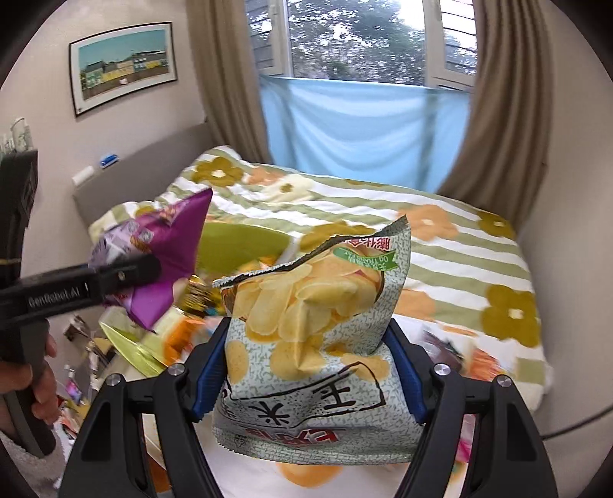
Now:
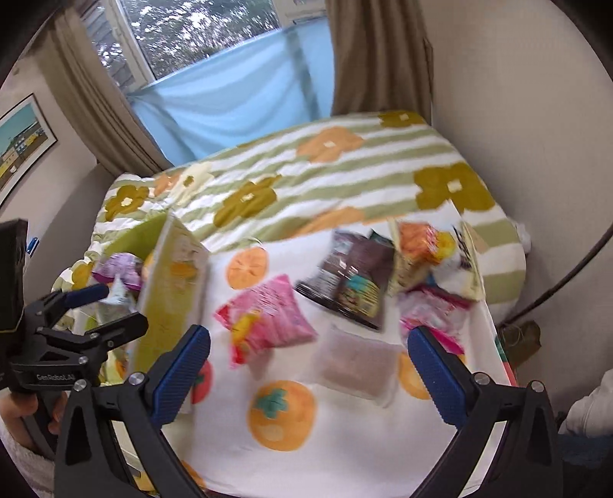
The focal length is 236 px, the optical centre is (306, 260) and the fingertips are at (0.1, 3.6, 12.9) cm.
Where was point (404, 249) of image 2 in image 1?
[472, 372]
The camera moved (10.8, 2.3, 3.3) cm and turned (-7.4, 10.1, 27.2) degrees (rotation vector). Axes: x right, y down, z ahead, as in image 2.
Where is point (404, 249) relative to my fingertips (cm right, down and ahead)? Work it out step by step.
Match in image 1: (472, 372)
Lens distortion: too large to triangulate
Depth ~ 26.0 cm
Right of the camera ~ 11.6 cm
Down from the camera ~ -1.3 cm
From the fingertips = (right, down, depth) - fingertips = (11.6, -1.3, 26.0) - (0.1, 3.6, 12.9) = (11.5, -4.9, 13.1) cm
Between the fingers? no
